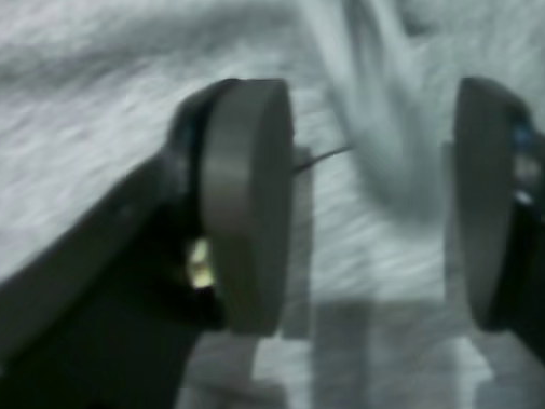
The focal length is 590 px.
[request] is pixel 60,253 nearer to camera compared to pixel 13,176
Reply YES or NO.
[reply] YES
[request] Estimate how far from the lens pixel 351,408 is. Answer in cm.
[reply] Looks like 15.5 centimetres.
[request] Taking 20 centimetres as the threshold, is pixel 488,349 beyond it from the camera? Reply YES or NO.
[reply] NO
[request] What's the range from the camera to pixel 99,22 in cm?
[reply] Its depth is about 16.8 centimetres.
